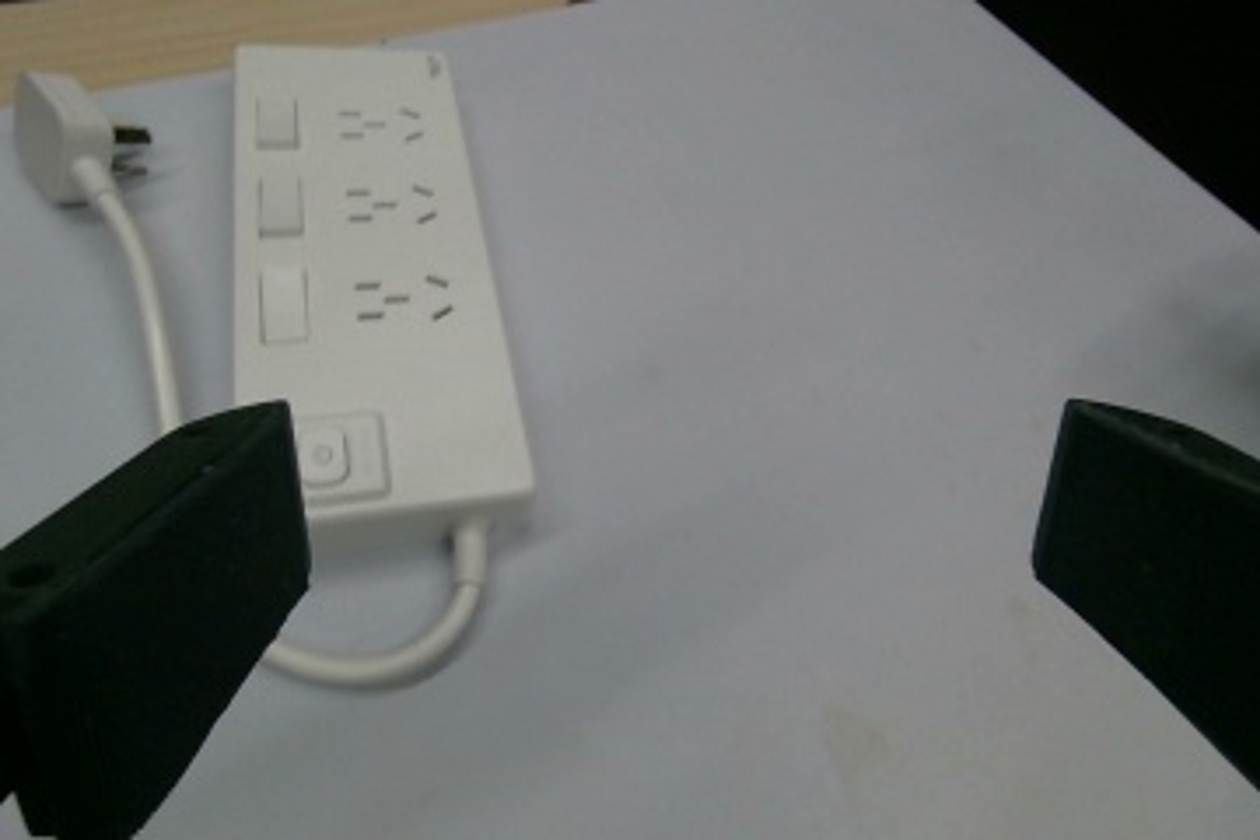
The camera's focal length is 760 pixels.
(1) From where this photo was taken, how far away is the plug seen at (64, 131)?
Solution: I'd say 252 mm.
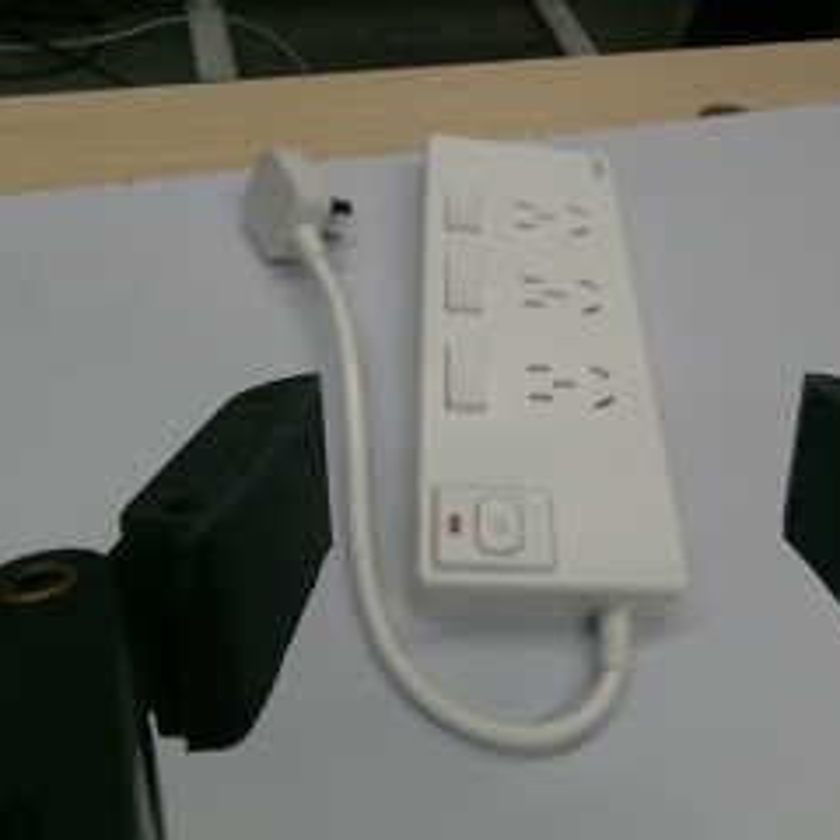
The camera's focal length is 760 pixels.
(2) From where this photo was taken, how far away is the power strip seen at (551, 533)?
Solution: I'd say 237 mm.
